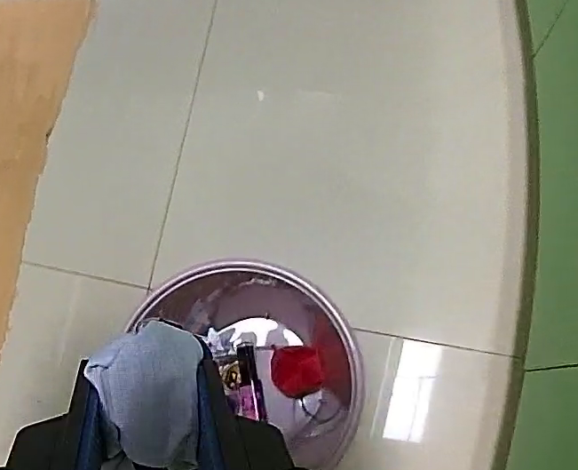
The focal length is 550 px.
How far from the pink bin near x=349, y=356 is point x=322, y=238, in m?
They're about 0.257m apart.
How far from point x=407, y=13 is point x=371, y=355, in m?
They're about 0.488m apart.
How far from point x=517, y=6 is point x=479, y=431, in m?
They're about 0.618m apart.
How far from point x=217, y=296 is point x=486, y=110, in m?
They're about 0.457m apart.
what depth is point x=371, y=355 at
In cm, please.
63.1cm or so.
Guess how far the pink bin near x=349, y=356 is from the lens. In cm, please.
The pink bin near x=349, y=356 sits about 43.0cm away.
